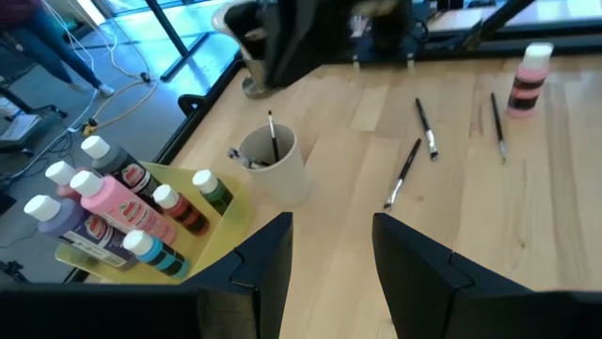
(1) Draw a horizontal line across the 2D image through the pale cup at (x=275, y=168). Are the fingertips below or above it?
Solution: Below
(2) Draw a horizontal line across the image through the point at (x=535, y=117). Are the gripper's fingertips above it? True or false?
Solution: False
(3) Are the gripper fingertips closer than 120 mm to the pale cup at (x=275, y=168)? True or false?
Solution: False
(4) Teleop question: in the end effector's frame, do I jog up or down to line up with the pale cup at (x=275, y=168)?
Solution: Down
